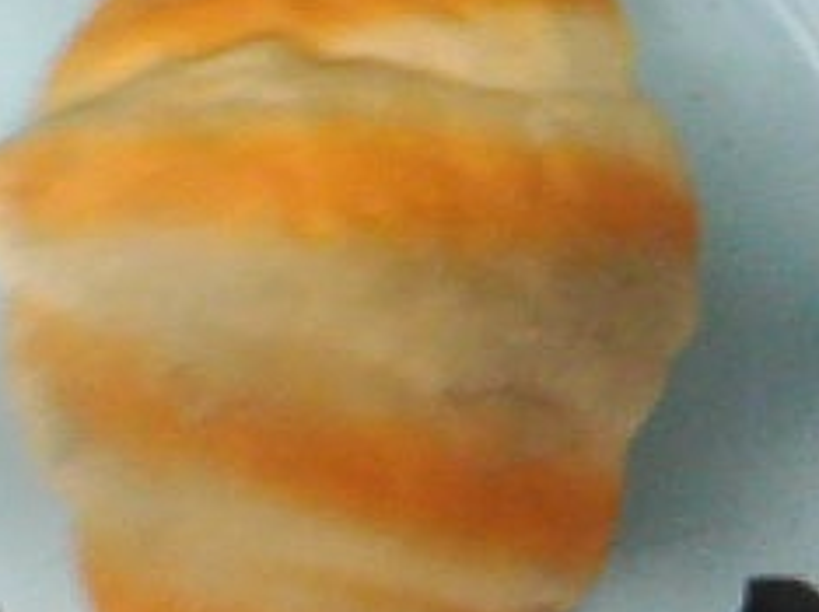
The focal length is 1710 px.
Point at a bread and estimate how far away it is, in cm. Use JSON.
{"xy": [341, 225], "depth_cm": 17.5}
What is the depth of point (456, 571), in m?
0.187
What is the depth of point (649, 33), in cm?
23.3
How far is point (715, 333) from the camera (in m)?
0.234
